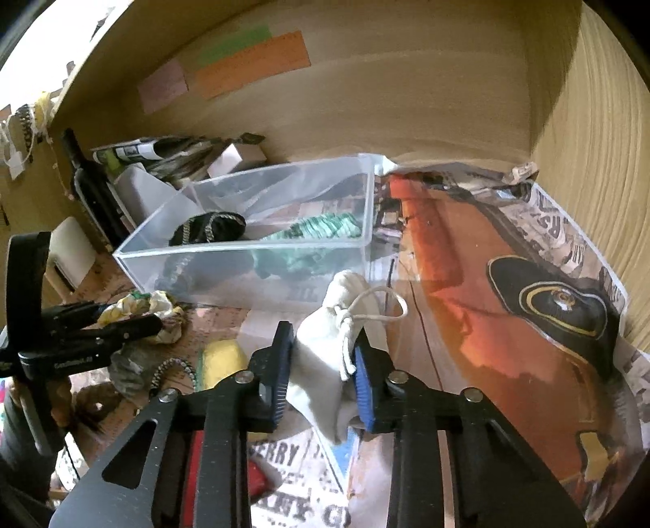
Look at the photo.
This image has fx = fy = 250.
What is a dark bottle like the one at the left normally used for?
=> It is normally used for holding liquid.
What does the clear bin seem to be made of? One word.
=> Plastic
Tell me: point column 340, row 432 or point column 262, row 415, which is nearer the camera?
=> Going with point column 262, row 415.
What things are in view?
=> Clear bin, cloth pouch, newspapers, dark bottle, sticky notes, grippers
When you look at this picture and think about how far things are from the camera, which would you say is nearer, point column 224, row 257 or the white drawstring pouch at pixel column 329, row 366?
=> That would be the white drawstring pouch at pixel column 329, row 366.
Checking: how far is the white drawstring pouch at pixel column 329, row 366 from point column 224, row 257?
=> I get 110 millimetres.
